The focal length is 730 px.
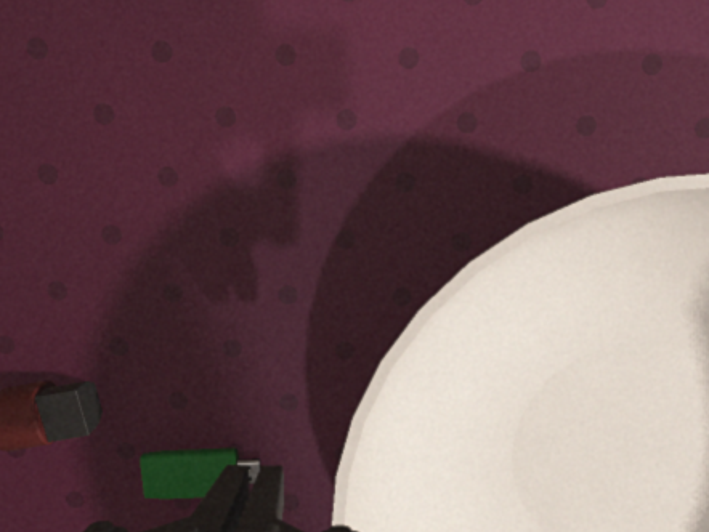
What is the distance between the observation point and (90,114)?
0.689 ft

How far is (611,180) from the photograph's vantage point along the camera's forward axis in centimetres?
20.9

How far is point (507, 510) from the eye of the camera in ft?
0.732

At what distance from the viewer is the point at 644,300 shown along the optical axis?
209 mm

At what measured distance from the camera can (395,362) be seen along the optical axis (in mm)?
169

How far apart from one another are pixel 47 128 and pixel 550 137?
0.465ft

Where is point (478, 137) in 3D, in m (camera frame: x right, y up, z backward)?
(0.035, 0.037, -0.208)

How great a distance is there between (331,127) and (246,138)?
0.95 inches

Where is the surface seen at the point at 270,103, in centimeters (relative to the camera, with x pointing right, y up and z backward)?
(-2.3, 4.5, -20.8)

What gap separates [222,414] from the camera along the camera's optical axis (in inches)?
8.85

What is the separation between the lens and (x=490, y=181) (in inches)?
8.26

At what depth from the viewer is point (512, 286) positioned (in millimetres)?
194
